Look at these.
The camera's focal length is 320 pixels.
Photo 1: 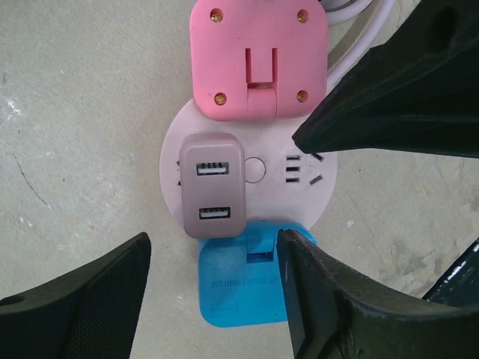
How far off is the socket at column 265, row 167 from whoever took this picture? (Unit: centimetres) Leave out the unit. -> 17.7
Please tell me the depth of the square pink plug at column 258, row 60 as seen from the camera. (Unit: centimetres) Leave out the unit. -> 14.7
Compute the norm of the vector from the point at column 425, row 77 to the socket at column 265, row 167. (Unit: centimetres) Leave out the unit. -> 10.1
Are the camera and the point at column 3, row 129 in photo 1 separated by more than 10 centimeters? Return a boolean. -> True
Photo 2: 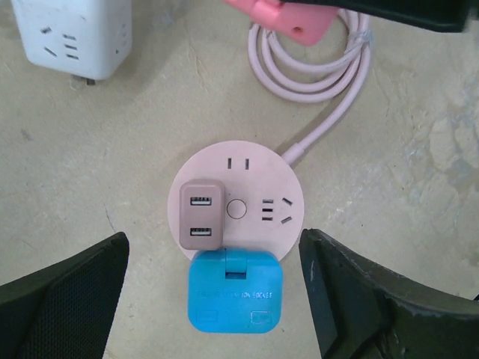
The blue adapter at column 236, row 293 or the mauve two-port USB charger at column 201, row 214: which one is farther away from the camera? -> blue adapter
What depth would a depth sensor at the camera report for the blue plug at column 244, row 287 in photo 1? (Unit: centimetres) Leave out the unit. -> 16.9
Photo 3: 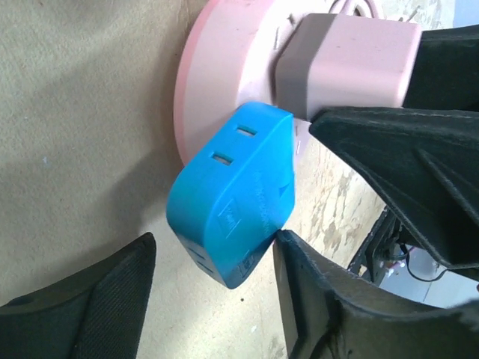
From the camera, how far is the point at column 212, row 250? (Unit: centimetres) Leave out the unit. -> 9.5
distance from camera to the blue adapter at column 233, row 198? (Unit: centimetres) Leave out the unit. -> 9.4
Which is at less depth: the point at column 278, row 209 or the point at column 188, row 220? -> point at column 188, row 220
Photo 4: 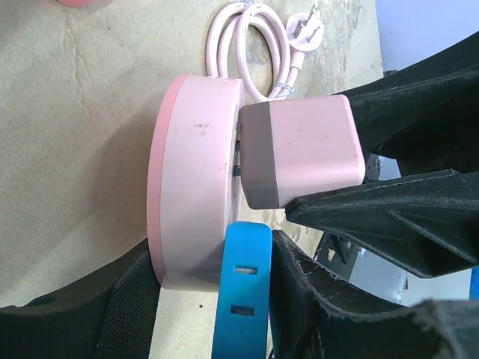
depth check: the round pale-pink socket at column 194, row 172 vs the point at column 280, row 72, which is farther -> point at column 280, row 72
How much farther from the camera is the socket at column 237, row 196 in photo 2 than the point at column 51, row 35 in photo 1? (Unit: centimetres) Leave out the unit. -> 6.5
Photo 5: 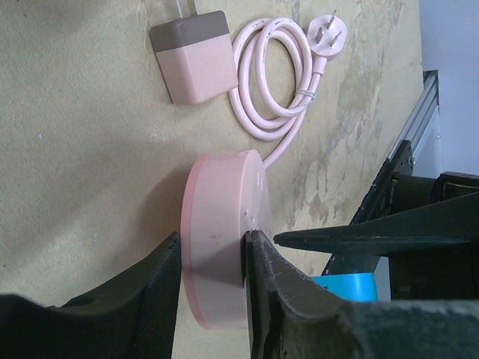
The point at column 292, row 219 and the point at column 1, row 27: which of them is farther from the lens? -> point at column 292, row 219
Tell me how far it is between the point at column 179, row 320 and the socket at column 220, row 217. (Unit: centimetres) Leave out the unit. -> 11.8
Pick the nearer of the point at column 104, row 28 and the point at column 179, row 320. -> point at column 104, row 28
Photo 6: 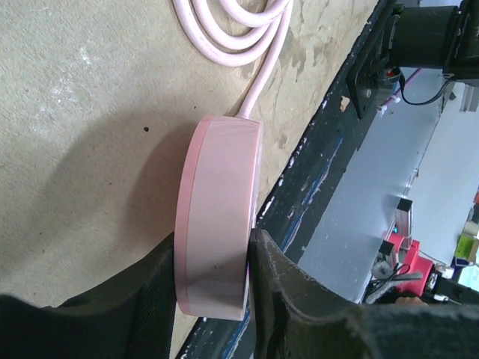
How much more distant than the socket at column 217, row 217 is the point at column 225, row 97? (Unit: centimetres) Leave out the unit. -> 8.0
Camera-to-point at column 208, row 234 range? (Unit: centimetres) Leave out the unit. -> 11.8
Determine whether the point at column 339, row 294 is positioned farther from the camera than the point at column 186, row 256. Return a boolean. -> True
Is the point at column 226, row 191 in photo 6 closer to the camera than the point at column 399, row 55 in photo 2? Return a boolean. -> True
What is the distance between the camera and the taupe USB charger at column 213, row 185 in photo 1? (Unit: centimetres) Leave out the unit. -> 12.5
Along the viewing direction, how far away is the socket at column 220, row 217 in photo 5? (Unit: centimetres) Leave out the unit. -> 14.5
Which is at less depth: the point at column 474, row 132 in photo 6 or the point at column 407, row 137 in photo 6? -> point at column 407, row 137 in photo 6
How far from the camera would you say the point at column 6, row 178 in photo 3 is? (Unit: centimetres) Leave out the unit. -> 10.7
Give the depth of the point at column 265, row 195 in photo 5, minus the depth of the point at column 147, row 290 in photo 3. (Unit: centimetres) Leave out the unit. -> 6.7
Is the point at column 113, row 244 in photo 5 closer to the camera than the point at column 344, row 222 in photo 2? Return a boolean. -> True
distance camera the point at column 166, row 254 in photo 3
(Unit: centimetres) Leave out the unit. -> 16.7
